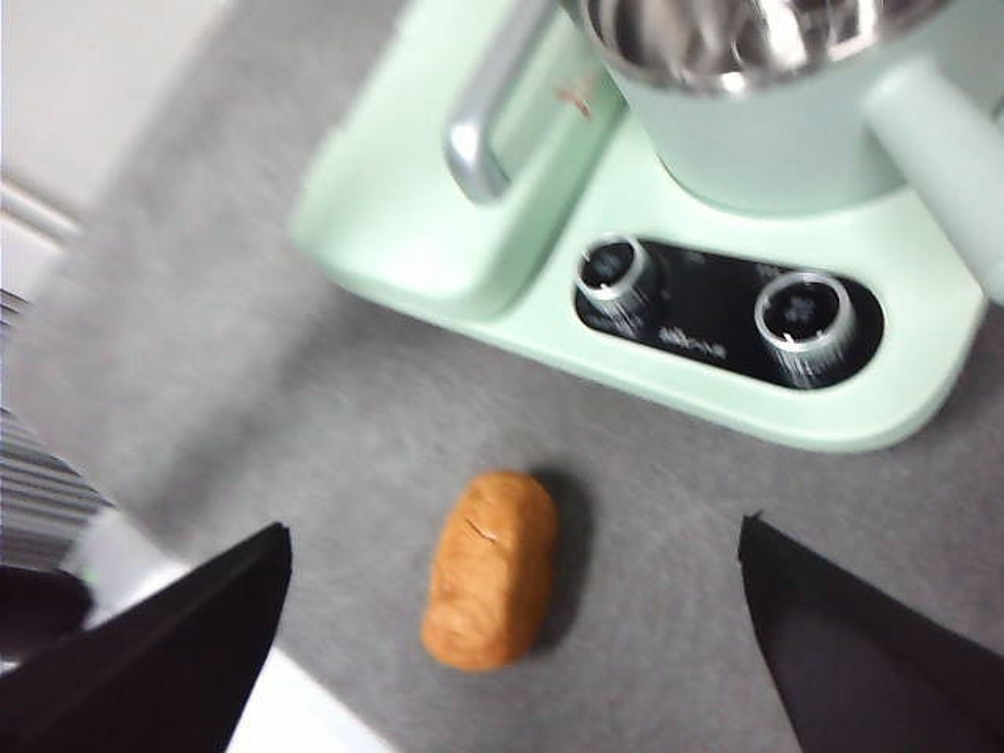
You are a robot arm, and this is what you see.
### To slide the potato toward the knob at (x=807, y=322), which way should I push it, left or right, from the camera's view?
right

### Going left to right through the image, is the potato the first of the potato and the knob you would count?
yes

